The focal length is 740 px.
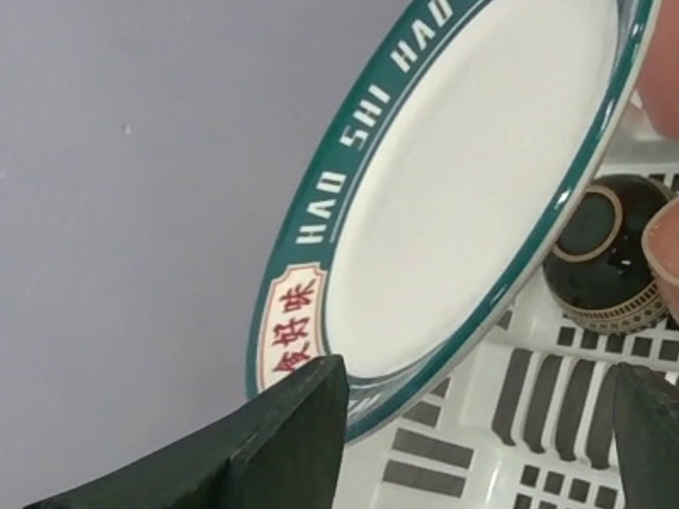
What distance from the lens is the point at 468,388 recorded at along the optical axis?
483 millimetres

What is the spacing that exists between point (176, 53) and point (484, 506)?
0.403 metres

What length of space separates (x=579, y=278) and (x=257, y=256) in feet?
1.054

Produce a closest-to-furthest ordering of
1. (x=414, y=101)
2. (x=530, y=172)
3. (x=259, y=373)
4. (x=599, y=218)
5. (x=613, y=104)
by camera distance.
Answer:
1. (x=613, y=104)
2. (x=530, y=172)
3. (x=259, y=373)
4. (x=414, y=101)
5. (x=599, y=218)

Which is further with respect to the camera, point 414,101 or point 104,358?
point 104,358

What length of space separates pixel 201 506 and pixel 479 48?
222mm

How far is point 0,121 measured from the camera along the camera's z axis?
55.3 centimetres

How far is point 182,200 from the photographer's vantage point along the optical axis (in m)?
0.631

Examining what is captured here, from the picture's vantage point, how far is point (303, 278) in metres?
0.288

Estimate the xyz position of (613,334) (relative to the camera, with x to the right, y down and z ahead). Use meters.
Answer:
(0.184, 0.054, 0.471)

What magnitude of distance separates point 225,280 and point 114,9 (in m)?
0.229

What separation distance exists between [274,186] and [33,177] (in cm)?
18.4

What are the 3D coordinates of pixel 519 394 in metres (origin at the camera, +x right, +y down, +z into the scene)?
(0.121, 0.094, 0.480)

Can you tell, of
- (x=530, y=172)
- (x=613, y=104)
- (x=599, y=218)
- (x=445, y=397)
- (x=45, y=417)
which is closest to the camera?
(x=613, y=104)

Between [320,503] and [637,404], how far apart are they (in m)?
0.056

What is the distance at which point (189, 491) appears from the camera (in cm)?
8.2

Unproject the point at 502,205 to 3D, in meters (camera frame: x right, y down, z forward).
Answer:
(0.045, -0.014, 0.198)

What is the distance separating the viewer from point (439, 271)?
8.39 inches

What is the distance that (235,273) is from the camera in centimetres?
67.4

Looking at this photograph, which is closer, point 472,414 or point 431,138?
point 431,138

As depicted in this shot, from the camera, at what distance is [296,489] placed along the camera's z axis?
0.113 m

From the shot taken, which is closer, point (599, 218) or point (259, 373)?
point (259, 373)

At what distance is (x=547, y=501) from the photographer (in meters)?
0.462
